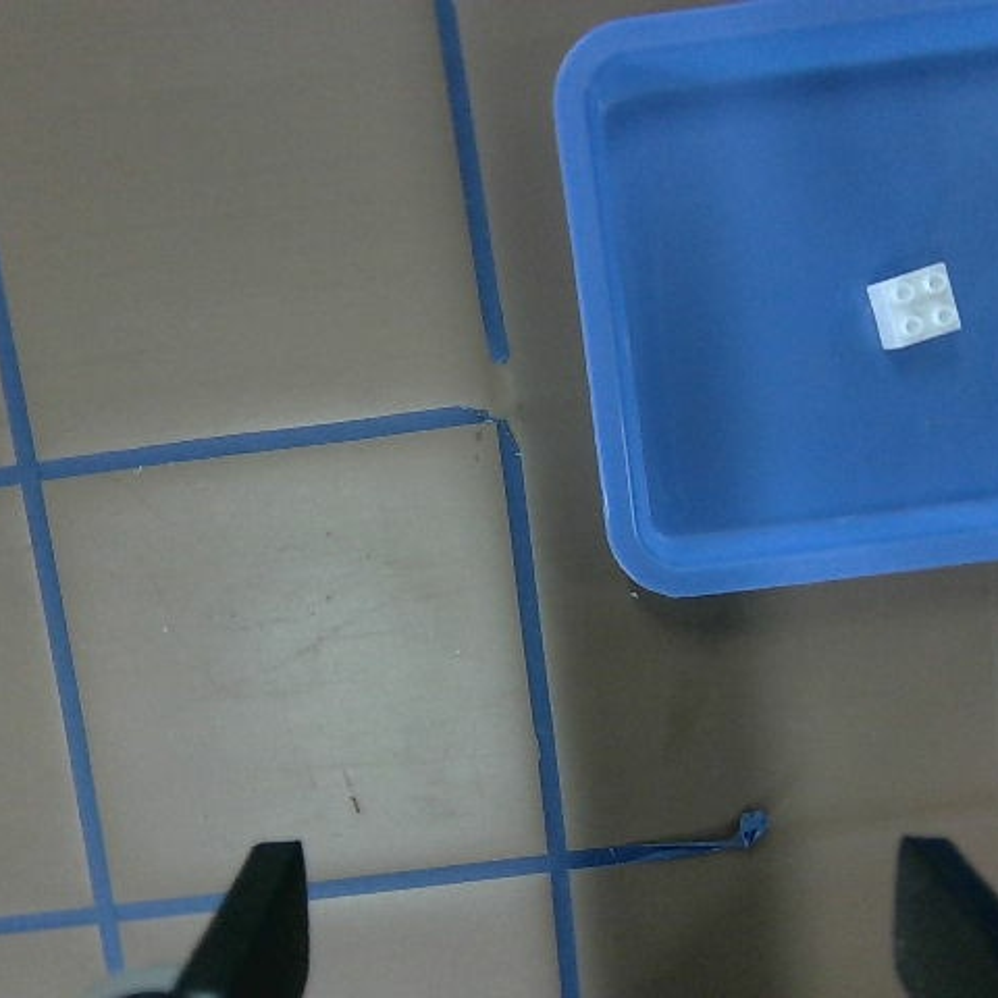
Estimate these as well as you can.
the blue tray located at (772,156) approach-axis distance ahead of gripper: 33 cm
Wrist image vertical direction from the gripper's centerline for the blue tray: Up
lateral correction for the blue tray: Right: 11 cm
